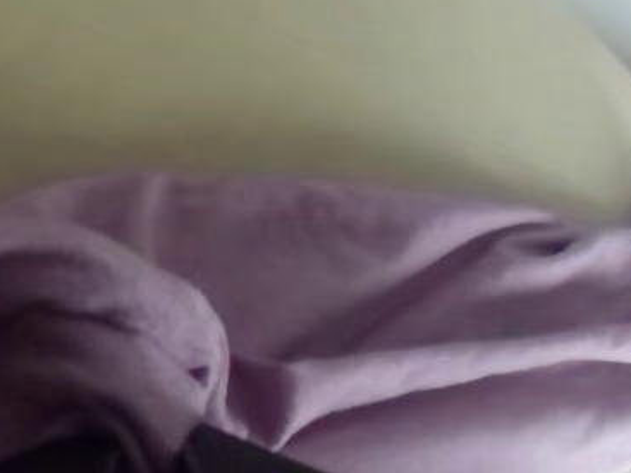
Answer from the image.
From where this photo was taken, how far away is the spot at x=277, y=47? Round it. 23 cm.
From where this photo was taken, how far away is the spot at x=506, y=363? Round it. 23 cm.
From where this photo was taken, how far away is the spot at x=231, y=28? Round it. 22 cm.
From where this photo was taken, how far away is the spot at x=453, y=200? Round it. 24 cm.
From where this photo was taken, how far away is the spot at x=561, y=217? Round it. 32 cm.
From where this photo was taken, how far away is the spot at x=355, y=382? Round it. 19 cm.
